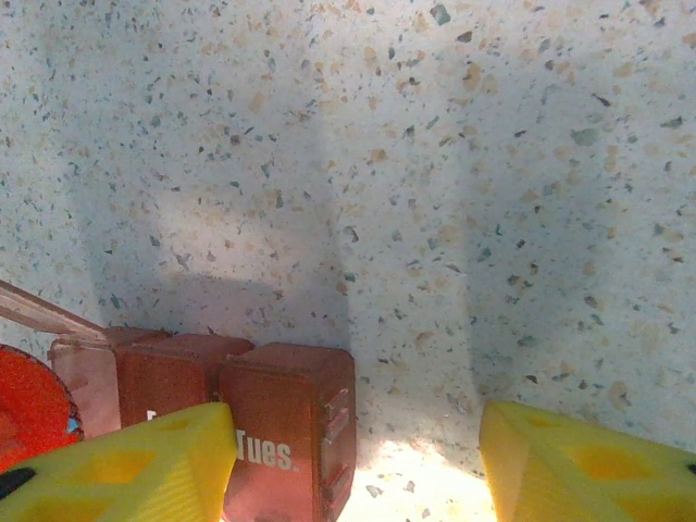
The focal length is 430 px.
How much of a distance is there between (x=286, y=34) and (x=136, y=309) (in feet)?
0.302

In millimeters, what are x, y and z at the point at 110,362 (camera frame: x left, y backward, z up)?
(60, -107, -25)

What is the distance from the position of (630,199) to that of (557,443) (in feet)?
0.157

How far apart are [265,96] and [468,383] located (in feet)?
0.283

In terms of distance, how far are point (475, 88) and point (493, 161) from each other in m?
0.016

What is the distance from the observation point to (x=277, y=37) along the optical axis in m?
0.107

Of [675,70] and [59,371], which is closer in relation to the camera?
[675,70]

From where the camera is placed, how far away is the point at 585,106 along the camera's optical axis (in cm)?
8.3

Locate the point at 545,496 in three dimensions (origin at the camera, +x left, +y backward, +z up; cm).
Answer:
(-3.0, -6.5, -3.6)

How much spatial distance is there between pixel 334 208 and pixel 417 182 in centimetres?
2.1

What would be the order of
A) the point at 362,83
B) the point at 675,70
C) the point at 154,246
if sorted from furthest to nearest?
the point at 154,246, the point at 362,83, the point at 675,70

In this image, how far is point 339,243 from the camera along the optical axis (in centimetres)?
10.5

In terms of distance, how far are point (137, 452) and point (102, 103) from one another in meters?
0.110

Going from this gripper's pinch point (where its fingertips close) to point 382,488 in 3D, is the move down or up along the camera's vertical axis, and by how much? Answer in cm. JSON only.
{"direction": "down", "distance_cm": 2.1}

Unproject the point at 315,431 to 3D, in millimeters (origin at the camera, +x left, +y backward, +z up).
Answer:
(7, -89, -35)

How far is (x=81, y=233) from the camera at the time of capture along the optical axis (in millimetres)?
139

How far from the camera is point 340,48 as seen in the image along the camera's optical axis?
101mm

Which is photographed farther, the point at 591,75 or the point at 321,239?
the point at 321,239

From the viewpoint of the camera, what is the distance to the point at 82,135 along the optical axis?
0.444ft

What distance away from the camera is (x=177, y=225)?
0.406 feet

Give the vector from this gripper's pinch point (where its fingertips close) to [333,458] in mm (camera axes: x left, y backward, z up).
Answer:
(5, -2, -9)

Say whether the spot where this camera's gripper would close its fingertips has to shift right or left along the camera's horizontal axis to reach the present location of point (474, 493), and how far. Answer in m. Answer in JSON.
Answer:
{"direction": "right", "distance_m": 0.028}

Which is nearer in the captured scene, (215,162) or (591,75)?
(591,75)

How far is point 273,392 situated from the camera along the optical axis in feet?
0.298

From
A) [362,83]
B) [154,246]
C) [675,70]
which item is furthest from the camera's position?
[154,246]

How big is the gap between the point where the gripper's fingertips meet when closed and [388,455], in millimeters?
19

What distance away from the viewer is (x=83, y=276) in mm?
141
